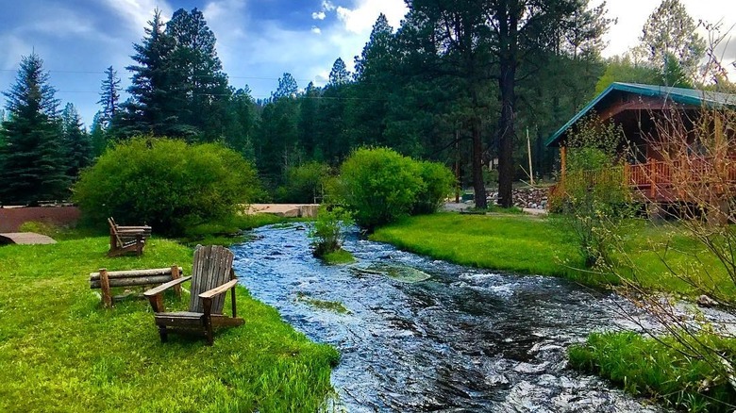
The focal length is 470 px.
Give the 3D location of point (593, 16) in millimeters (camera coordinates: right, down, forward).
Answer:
(12538, -10549, 25906)

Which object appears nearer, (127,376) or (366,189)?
(127,376)

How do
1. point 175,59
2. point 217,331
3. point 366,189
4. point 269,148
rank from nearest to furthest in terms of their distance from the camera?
point 217,331 → point 366,189 → point 175,59 → point 269,148

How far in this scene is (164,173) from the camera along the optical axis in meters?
20.8

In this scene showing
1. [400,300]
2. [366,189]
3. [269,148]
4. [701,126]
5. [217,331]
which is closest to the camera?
[701,126]

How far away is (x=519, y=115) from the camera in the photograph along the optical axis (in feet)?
96.4

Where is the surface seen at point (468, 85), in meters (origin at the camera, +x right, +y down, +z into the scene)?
(6.02, -7.26, 27.97)

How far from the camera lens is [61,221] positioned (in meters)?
24.0

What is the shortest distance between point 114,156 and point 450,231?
1561 cm

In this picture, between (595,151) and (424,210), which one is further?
(424,210)

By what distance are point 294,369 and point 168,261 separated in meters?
8.61

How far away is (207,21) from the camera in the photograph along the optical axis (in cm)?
5669

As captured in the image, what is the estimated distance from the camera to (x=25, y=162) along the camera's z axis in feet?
92.7

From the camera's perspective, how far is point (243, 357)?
641cm

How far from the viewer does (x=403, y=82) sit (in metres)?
30.3

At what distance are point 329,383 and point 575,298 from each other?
6.88 meters

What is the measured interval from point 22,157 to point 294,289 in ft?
83.3

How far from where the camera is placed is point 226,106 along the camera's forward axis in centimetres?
5928

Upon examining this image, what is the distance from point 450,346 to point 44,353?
5.93 m

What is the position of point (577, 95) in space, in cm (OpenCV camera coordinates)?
(1964, -1042, 4388)

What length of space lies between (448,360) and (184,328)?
3.91m

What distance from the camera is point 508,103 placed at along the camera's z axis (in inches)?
1059

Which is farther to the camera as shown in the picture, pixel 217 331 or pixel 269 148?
pixel 269 148
